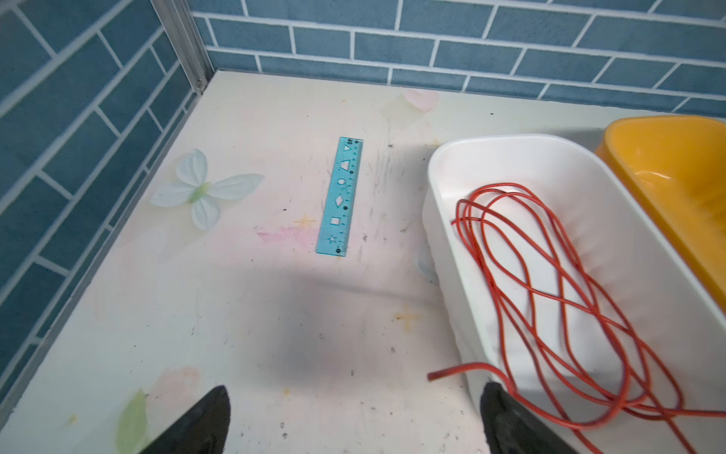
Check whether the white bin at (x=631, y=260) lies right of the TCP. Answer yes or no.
yes
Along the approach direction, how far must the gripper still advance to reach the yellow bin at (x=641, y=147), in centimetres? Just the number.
23.5
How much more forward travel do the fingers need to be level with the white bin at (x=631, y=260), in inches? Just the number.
4.6
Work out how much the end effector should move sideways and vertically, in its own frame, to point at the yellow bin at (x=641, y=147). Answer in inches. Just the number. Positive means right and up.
[12.7, 2.2]
